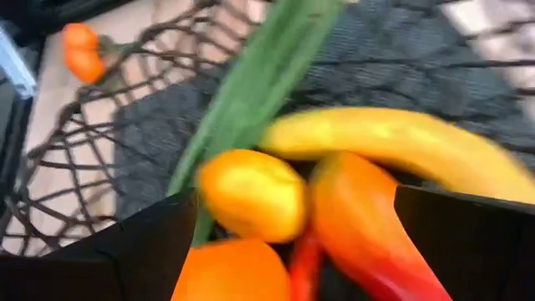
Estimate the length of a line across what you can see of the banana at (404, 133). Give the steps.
True size ≈ 3.3 cm
Endpoints: (398, 168), (409, 111)
Size in pixels = √((409 − 398)² + (168 − 111)²) = 58 px
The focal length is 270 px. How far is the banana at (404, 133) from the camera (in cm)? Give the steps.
Distance from the camera = focal length × true size / size in pixels = 270 × 3.3 / 58 = 15.4 cm
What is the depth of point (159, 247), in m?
0.076
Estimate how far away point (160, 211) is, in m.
0.080
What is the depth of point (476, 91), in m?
0.150
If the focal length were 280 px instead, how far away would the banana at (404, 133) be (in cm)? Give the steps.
Distance from the camera = focal length × true size / size in pixels = 280 × 3.3 / 58 = 15.9 cm
